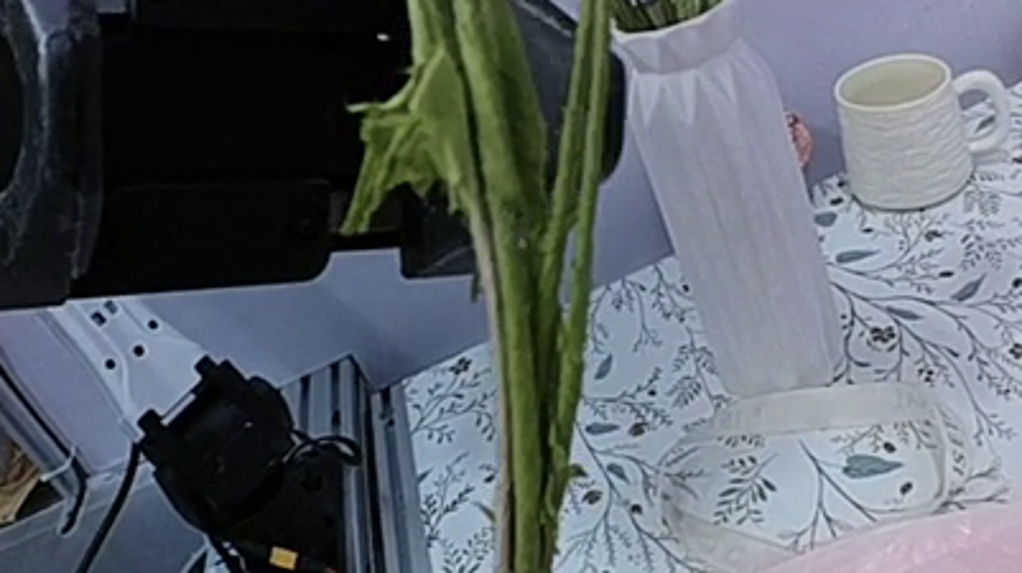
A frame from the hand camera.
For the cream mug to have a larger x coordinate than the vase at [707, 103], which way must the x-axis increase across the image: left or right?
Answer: Right
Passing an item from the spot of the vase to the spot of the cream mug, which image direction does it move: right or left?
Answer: Right
